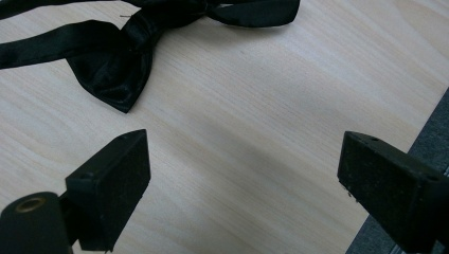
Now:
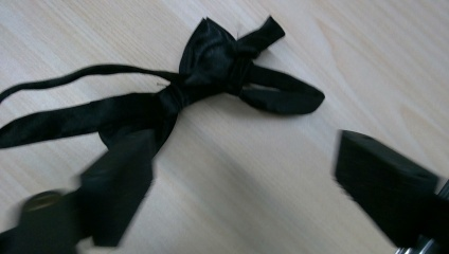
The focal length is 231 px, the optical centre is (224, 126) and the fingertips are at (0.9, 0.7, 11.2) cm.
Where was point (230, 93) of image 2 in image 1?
[201, 17]
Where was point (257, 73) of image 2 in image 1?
out of view
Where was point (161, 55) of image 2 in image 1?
out of view
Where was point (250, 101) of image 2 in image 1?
[221, 18]
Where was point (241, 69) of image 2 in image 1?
out of view
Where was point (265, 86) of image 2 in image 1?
[235, 2]
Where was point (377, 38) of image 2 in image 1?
out of view
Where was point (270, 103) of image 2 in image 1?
[243, 17]
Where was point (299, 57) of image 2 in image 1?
out of view
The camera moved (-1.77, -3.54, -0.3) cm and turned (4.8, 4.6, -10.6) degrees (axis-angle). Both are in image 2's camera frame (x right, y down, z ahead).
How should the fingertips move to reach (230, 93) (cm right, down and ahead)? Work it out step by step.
In image 1: (201, 17)
Lens distortion: small
Without the rotation = (201, 17) rotated by (-4.8, -4.6, 10.6) degrees = (202, 35)
Shift in y = 35 - 93 = -58 px
Pixels from centre = 35 - 126 = -91 px
Depth = (focal length · move down - pixels from centre · move ahead) / shift = (231 · (-3.54) - (-91) · (-0.3)) / (-58) = (-817.74 - 27.3) / (-58) = -845.04 / (-58) = 14.6 cm
Right of the camera = (x - centre x) · depth / focal length = (230 - 224) · 14.6 / 231 = 0.4 cm
Down from the camera = (y - centre y) · depth / focal length = (93 - 126) · 14.6 / 231 = -2.1 cm
From the fingertips = (right, down, depth) - fingertips = (0.4, -2.1, 14.6) - (0.9, 0.7, 11.2) = (-0.5, -2.8, 3.4) cm
If I closed now, would that point be between the fingertips? no
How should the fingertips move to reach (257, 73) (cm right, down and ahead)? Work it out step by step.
In image 1: out of view, so can't triangulate
Depth ≈ 14.7 cm
Right of the camera = (x - centre x) · depth / focal length = (257 - 224) · 14.7 / 231 = 2.1 cm
Down from the camera = (y - centre y) · depth / focal length = (73 - 126) · 14.7 / 231 = -3.4 cm
From the fingertips = (right, down, depth) - fingertips = (2.1, -3.4, 14.7) - (0.9, 0.7, 11.2) = (1.2, -4.1, 3.5) cm
If I closed now, would that point be between the fingertips? no
